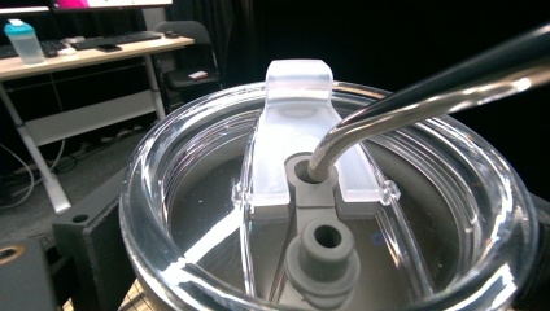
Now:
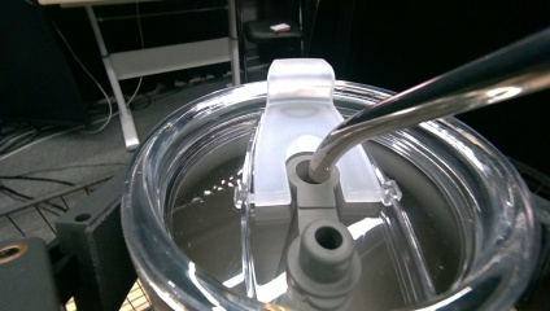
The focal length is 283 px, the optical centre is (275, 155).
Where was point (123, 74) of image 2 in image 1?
[43, 139]
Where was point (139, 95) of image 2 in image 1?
[63, 157]
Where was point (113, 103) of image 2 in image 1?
[34, 170]
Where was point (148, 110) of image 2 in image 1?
[76, 171]
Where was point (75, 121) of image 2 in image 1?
out of view
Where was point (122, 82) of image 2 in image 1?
[42, 147]
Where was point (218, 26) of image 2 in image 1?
[138, 81]
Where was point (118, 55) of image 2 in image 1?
[35, 121]
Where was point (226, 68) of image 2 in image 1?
[152, 117]
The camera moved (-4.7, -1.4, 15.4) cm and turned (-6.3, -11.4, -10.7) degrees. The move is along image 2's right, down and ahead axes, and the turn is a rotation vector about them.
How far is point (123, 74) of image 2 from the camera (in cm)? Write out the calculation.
Same point in image 1: (43, 139)
Lens distortion: small
With the camera's turn undone = (43, 139) rotated by (6.3, 11.4, 10.7) degrees = (130, 78)
Disparity in x = 130 - 123 = 7 px, too small to triangulate
Depth ≈ 166.7 cm
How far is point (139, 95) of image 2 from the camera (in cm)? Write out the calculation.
Same point in image 1: (63, 157)
Lens distortion: small
With the camera's turn undone = (63, 157) rotated by (6.3, 11.4, 10.7) degrees = (144, 97)
Disparity in x = 144 - 139 = 5 px, too small to triangulate
Depth ≈ 191.9 cm
